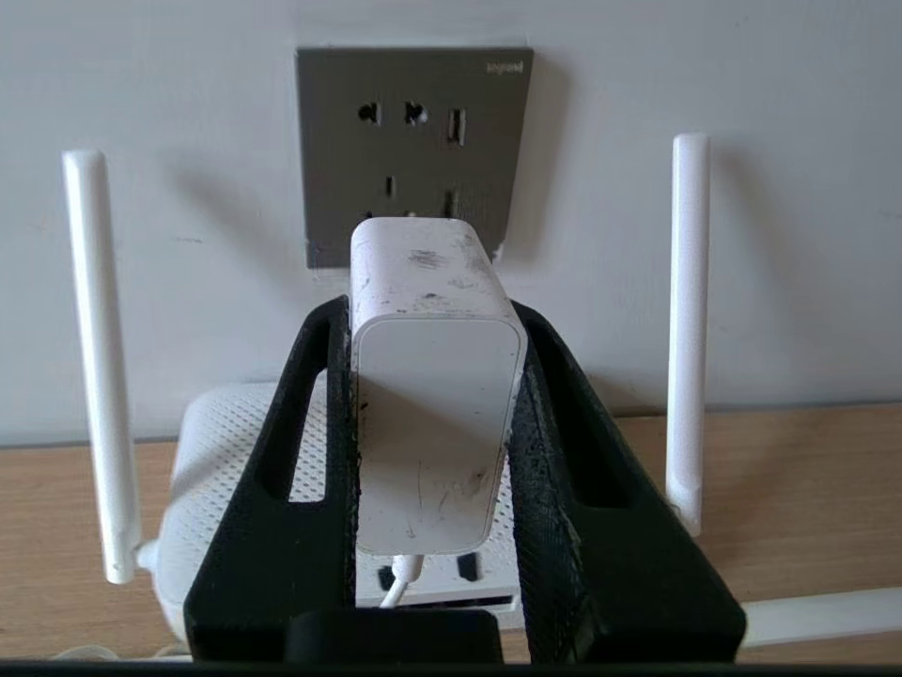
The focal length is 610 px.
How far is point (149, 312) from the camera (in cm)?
28.3
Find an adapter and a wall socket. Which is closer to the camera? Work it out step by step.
Adapter: at (434, 376), depth: about 10.5 cm
Wall socket: at (414, 155), depth: about 24.1 cm
Comparison: 10.5 < 24.1
Closer to the camera: adapter
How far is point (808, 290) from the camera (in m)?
0.314
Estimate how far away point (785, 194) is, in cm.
27.9
